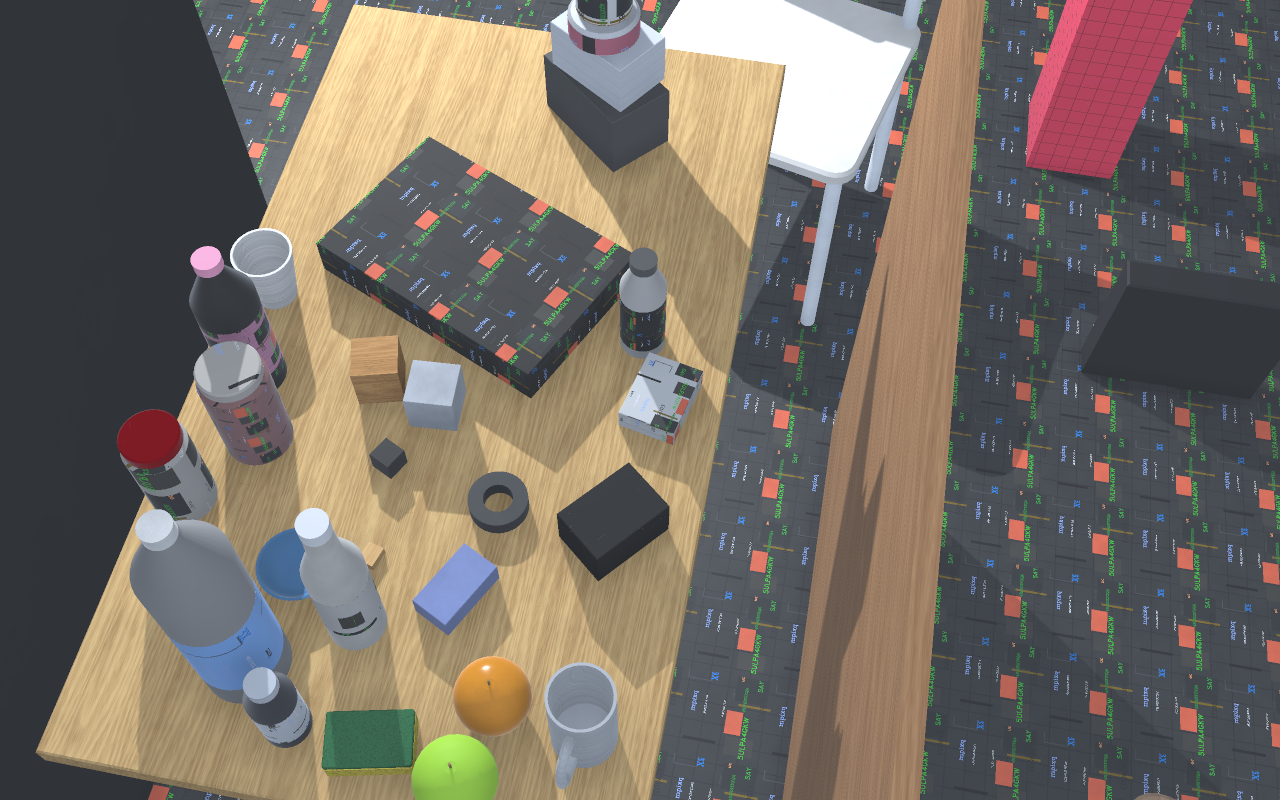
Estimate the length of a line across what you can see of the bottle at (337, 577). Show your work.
Physical size ≈ 5.7 cm
Edge pixels: (308, 592), (365, 564)
Size in the image = √((365 − 308)² + (592 − 564)²) = 64 px
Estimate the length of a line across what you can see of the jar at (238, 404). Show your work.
Physical size ≈ 7.1 cm
Edge pixels: (211, 418), (275, 387)
Size in the image = √((275 − 211)² + (418 − 387)²) = 71 px
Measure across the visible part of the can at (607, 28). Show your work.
Physical size ≈ 8.2 cm
Edge pixels: (568, 28), (639, 28)
Size in the image = 639 − 568 = 71 px
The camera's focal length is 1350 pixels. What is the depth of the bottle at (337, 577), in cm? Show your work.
Depth = focal length × physical size / size in the image = 1350 × 5.7 / 64 = 120.2 cm
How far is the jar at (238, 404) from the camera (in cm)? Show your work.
Depth = focal length × physical size / size in the image = 1350 × 7.1 / 71 = 135.0 cm
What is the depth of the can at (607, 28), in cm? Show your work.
Depth = focal length × physical size / size in the image = 1350 × 8.2 / 71 = 155.9 cm
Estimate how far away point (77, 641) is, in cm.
188.0
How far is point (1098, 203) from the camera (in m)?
2.863
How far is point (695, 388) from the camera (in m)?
1.497
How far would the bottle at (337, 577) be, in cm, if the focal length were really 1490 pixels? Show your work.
Depth = focal length × physical size / size in the image = 1490 × 5.7 / 64 = 132.7 cm
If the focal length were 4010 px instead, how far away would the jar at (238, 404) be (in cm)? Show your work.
Depth = focal length × physical size / size in the image = 4010 × 7.1 / 71 = 401.0 cm
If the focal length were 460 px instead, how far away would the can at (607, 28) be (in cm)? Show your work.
Depth = focal length × physical size / size in the image = 460 × 8.2 / 71 = 53.1 cm
